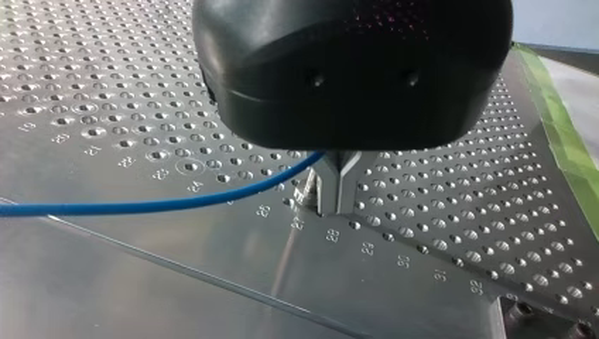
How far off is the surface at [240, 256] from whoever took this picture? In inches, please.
~8.0 inches
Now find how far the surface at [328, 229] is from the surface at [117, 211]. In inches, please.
~4.2 inches
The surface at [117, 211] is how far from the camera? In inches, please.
~8.1 inches
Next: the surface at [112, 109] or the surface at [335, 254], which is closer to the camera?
the surface at [335, 254]
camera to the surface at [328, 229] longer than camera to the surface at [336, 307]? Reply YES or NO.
YES
